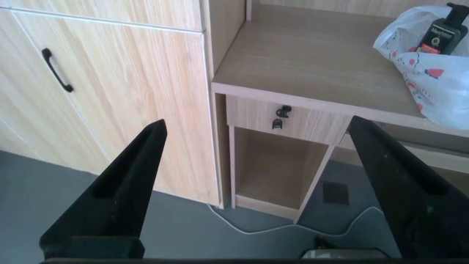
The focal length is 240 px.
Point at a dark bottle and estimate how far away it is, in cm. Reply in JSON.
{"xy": [447, 32], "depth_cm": 51.3}
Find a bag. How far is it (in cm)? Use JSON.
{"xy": [435, 72], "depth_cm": 43.6}
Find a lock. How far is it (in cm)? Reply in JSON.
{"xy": [277, 124], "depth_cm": 56.8}
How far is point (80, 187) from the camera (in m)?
1.170
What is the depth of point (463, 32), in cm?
50.6
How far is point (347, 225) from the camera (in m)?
1.030
